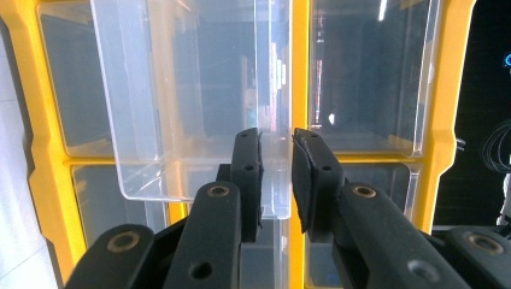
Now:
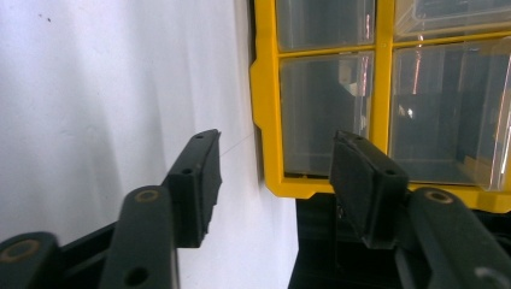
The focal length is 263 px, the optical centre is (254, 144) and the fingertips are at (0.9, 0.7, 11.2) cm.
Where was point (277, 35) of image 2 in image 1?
[63, 140]
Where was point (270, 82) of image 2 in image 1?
[56, 194]
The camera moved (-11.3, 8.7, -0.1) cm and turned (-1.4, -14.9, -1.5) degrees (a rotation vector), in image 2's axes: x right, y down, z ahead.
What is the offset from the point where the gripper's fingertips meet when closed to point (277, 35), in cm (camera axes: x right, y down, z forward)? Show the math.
Same point in image 1: (63, 140)
Lens distortion: small
Corrected for the turn = (63, 140) rotated by (1.4, 14.9, 1.5) degrees = (153, 131)
Disparity in x = 153 − 277 = -124 px
Pixels from centre = 153 − 254 = -101 px
Depth = (focal length × move right − pixels from centre × move ahead) / disparity = (263 × (-11.3) − (-101) × (-0.1)) / (-124) = (-2971.9 − 10.1) / (-124) = -2982 / (-124) = 24.0 cm
Right of the camera = (x − centre x) × depth / focal length = (277 − 254) × 24.0 / 263 = 2.1 cm
Down from the camera = (y − centre y) × depth / focal length = (35 − 144) × 24.0 / 263 = -9.9 cm
Offset = (right, down, depth) − fingertips = (2.1, -9.9, 24.0) − (0.9, 0.7, 11.2) = (1.2, -10.6, 12.8) cm
Between the fingers? no
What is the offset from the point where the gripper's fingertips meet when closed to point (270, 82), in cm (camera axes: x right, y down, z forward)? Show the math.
Same point in image 1: (56, 194)
Lens distortion: small
Corrected for the turn = (56, 194) rotated by (1.4, 14.9, 1.5) degrees = (147, 177)
Disparity in x = 147 − 270 = -123 px
Pixels from centre = 147 − 254 = -107 px
Depth = (focal length × move right − pixels from centre × move ahead) / disparity = (263 × (-11.3) − (-107) × (-0.1)) / (-123) = (-2971.9 − 10.7) / (-123) = -2982.6 / (-123) = 24.2 cm
Right of the camera = (x − centre x) × depth / focal length = (270 − 254) × 24.2 / 263 = 1.5 cm
Down from the camera = (y − centre y) × depth / focal length = (82 − 144) × 24.2 / 263 = -5.7 cm
Offset = (right, down, depth) − fingertips = (1.5, -5.7, 24.2) − (0.9, 0.7, 11.2) = (0.6, -6.4, 13.0) cm
Between the fingers? no
